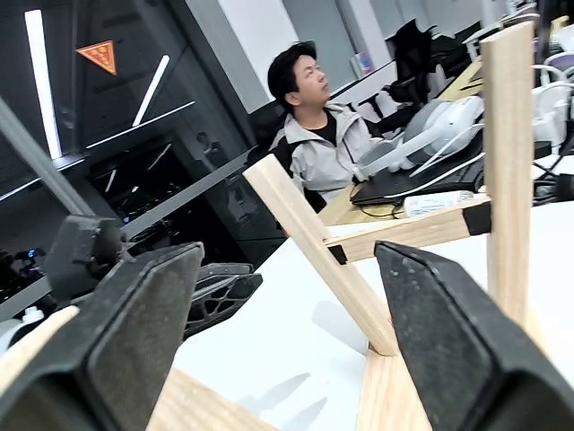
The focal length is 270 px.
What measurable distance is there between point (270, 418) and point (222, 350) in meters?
0.167

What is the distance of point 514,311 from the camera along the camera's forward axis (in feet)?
0.563

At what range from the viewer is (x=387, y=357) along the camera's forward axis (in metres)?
0.260

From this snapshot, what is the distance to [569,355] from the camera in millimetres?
203

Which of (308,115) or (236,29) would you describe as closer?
(308,115)

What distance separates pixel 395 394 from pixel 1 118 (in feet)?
5.302

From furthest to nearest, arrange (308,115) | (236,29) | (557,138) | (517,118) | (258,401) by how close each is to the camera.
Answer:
(236,29) > (308,115) > (557,138) > (258,401) > (517,118)

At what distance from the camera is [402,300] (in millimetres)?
82

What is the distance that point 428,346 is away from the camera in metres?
0.068

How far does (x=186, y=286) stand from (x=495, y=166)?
15.8cm

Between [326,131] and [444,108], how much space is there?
0.552m

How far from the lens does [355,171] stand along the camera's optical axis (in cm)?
72.2

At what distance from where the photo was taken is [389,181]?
62.6 centimetres

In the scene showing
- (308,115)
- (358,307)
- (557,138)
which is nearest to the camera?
(358,307)

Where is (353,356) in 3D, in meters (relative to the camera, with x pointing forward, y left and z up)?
(0.303, -0.075, -0.139)

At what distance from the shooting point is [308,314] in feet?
1.319

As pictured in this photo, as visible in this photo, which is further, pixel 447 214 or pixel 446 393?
pixel 447 214

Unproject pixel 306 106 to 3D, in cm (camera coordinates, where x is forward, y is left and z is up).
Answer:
(102.4, -7.4, 47.1)

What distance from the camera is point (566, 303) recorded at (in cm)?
23.6

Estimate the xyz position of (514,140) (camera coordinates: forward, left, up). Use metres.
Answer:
(0.132, -0.110, 0.044)

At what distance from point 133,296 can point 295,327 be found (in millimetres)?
357

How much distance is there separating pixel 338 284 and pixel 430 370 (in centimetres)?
16.7

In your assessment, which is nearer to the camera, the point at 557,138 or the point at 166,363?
the point at 166,363
